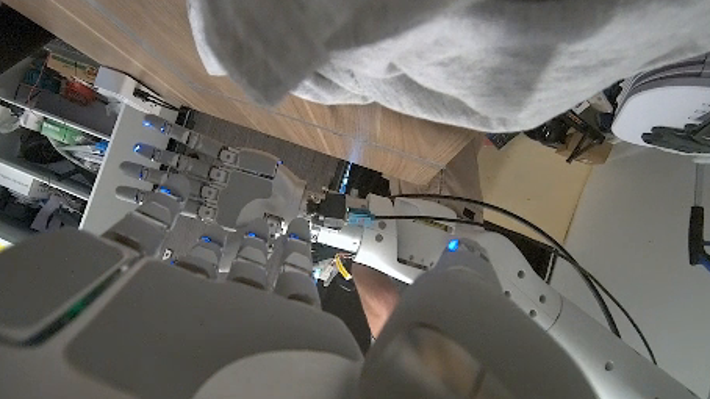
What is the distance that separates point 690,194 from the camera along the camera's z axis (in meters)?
1.260

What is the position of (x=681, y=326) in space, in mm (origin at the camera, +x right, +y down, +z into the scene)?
(912, 333, 1122)

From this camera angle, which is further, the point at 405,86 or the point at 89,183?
the point at 89,183

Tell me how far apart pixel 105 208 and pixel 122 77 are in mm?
1219

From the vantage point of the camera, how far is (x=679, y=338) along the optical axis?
1111 millimetres

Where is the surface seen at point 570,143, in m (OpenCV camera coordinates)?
(0.908, -0.226, 1.633)

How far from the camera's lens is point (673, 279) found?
47.44 inches

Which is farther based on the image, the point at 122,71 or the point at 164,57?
the point at 122,71

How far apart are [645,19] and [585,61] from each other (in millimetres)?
30

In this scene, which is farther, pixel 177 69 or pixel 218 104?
pixel 218 104

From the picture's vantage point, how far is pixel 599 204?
1662mm

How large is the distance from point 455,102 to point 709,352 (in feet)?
4.172

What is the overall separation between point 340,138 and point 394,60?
46.2 cm

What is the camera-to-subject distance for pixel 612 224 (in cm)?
154.8

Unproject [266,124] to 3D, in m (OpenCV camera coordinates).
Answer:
(-0.185, -0.143, 0.690)

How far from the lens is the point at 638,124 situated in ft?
2.675

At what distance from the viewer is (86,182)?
5.693ft

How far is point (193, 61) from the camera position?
1.522ft

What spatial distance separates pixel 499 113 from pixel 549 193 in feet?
6.055

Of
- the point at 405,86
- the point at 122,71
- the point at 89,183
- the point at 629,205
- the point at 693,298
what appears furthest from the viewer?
the point at 89,183

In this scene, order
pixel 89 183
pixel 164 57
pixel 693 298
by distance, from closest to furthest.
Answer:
pixel 164 57 → pixel 693 298 → pixel 89 183

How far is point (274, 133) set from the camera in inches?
29.95
